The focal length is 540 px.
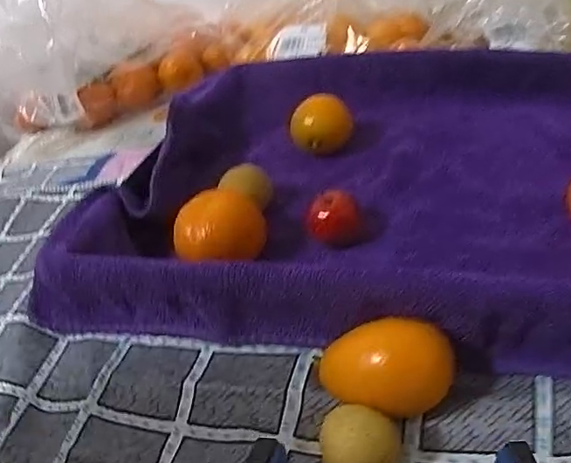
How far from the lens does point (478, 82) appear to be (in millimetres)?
303

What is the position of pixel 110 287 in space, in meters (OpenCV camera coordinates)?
(-0.073, 0.021, 0.216)

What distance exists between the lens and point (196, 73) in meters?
0.46

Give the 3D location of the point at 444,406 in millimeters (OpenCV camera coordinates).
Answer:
(51, 56, 161)

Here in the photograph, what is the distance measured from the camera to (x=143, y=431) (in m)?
0.18

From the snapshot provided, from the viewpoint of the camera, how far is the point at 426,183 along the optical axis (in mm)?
255

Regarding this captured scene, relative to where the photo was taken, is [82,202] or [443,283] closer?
[443,283]

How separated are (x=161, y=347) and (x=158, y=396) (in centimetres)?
2.4

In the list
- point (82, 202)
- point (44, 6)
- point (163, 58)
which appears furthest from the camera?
point (163, 58)

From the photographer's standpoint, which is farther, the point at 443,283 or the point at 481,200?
the point at 481,200

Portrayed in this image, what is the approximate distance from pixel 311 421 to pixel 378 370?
0.111ft

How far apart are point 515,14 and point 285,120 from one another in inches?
6.72

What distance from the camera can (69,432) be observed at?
19.1 cm

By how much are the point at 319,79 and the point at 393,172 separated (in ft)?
0.35

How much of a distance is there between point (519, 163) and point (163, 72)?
0.32m

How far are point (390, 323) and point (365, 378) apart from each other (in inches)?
0.74

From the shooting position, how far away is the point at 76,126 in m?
0.47

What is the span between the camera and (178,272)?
19.8 cm

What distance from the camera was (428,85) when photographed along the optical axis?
31.5 cm

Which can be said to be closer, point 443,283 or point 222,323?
point 443,283

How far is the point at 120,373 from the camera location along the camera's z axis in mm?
211

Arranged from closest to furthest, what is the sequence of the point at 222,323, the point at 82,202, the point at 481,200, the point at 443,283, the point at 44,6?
the point at 443,283 → the point at 222,323 → the point at 481,200 → the point at 82,202 → the point at 44,6

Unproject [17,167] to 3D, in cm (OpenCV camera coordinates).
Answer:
(-23.8, -6.3, 43.2)
